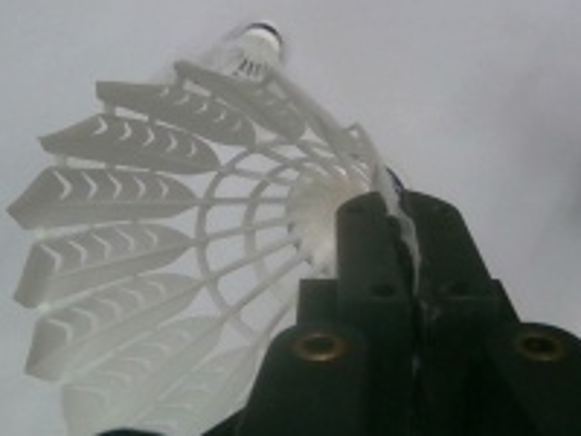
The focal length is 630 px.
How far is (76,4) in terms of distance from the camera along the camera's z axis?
39.5 cm

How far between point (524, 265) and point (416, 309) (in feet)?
1.030

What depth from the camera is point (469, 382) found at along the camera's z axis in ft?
0.253

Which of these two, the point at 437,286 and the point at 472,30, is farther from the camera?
the point at 472,30

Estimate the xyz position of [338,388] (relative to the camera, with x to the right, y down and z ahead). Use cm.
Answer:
(0.5, 1.8, 6.6)

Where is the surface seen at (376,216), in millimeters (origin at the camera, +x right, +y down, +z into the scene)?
(16, 0, 116)

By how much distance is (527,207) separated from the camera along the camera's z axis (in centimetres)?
38.9

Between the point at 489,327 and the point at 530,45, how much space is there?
424 mm

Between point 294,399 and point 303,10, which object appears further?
point 303,10

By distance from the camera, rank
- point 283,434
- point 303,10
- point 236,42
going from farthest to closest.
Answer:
point 303,10 > point 236,42 > point 283,434

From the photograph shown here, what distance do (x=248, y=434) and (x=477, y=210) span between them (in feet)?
1.131

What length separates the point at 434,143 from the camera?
39.8 cm

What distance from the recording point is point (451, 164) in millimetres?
393

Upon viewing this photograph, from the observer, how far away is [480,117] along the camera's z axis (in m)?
0.413

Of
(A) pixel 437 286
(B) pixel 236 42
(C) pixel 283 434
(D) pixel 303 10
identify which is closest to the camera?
(C) pixel 283 434

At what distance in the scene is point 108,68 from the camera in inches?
14.96

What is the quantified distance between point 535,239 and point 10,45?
1.096 feet

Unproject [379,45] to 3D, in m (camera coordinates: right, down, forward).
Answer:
(0.061, -0.118, 0.424)

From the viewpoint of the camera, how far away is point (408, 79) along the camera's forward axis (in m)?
0.416

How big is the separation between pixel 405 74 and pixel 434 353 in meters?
0.363

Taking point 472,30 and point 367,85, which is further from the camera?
point 472,30

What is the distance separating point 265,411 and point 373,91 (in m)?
0.363

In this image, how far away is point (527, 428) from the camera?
0.060 meters
